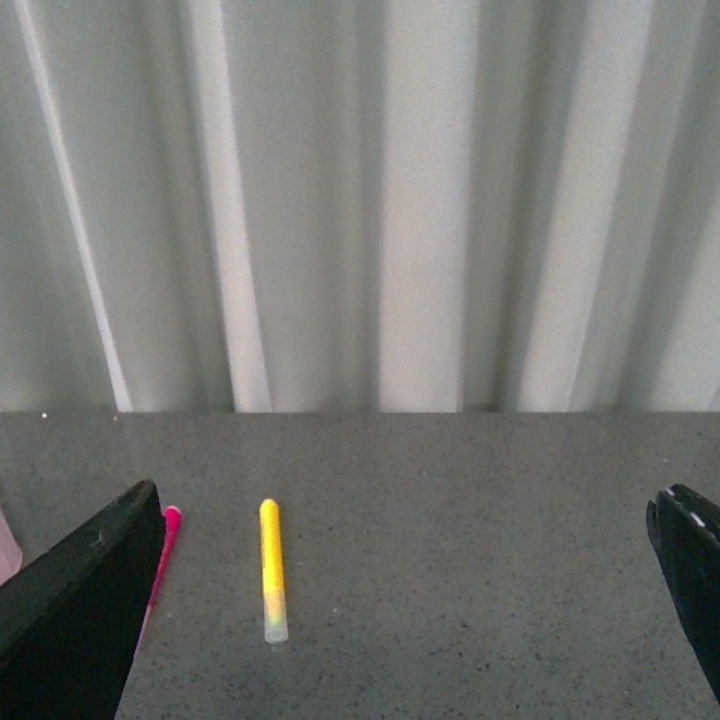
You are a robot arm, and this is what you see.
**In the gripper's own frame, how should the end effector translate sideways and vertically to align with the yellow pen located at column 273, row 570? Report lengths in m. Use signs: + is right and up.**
[-0.065, -0.286]

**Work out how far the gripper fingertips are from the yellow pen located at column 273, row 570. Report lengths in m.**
0.375

